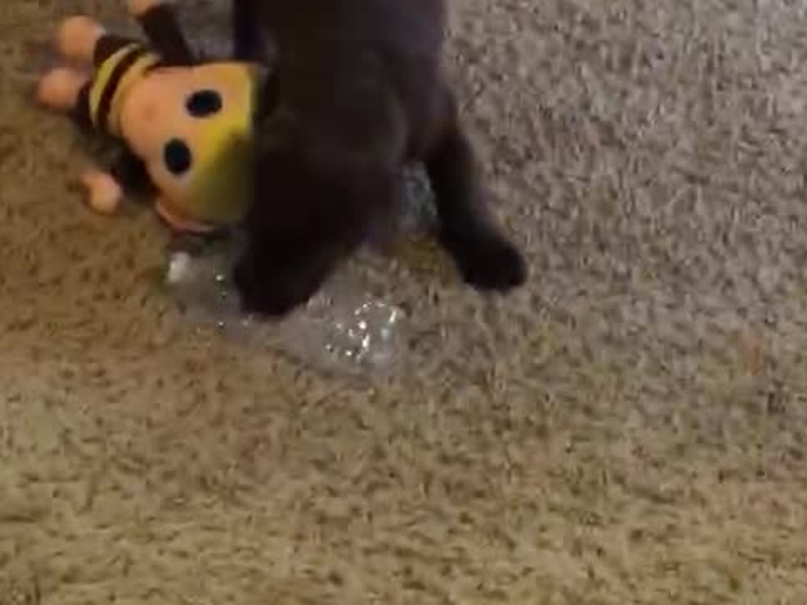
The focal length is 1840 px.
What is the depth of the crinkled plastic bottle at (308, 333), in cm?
141.1
